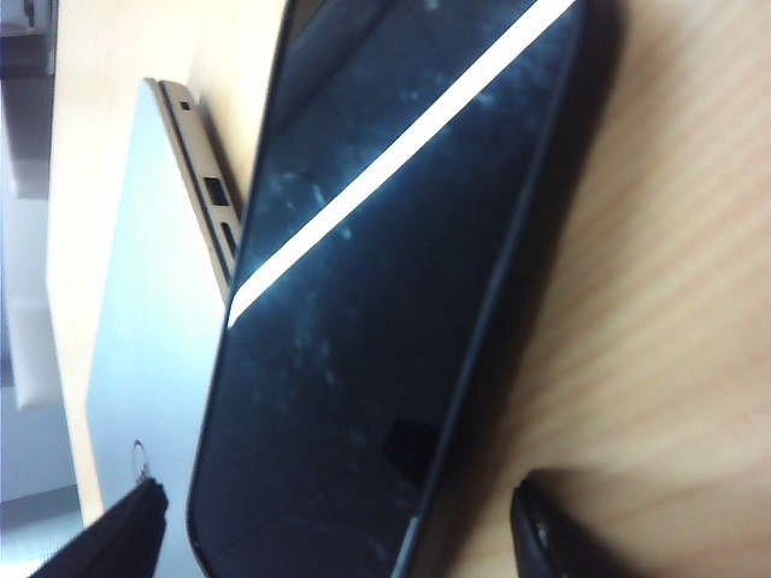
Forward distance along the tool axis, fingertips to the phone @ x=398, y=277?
0.025 m

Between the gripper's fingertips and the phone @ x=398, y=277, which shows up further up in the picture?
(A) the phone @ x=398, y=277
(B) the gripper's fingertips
(A) the phone @ x=398, y=277

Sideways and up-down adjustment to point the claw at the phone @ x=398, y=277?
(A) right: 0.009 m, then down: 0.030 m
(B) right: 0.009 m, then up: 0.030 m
(B) right: 0.009 m, then up: 0.030 m

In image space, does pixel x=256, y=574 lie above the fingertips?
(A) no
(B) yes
(A) no

